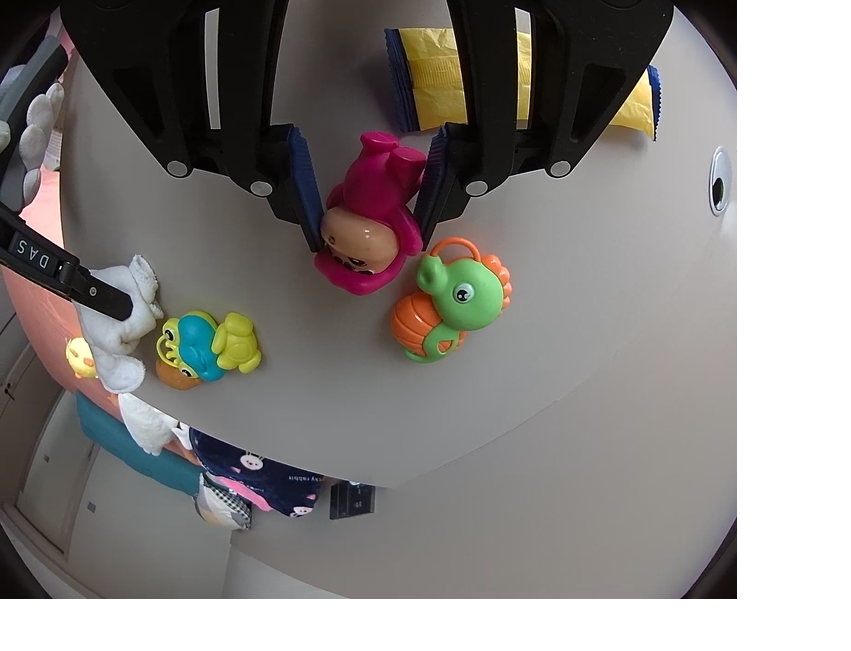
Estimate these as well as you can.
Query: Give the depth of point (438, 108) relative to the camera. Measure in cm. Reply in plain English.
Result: Point (438, 108) is at a depth of 9.2 centimeters.
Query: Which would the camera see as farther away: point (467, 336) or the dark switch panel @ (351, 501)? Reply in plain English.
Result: In terms of distance to the camera, between point (467, 336) and the dark switch panel @ (351, 501) the larger belongs to the dark switch panel @ (351, 501).
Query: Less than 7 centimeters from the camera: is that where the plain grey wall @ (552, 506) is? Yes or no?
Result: no
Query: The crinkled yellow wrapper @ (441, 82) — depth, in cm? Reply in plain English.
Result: From the look of it, the crinkled yellow wrapper @ (441, 82) is 8.3 centimeters from the camera.
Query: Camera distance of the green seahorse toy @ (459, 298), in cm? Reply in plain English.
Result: The green seahorse toy @ (459, 298) lies at roughly 12.6 centimeters from the camera.
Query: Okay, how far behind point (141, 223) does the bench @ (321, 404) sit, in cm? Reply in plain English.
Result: Relative to point (141, 223), the bench @ (321, 404) is further back by 10.2 centimeters.
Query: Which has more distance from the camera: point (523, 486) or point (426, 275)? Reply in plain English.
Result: Of point (426, 275) and point (523, 486), the one sitting further away is point (523, 486).
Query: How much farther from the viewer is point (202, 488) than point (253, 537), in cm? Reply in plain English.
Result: From the viewpoint, point (202, 488) is farther than point (253, 537) by approximately 21.4 centimeters.
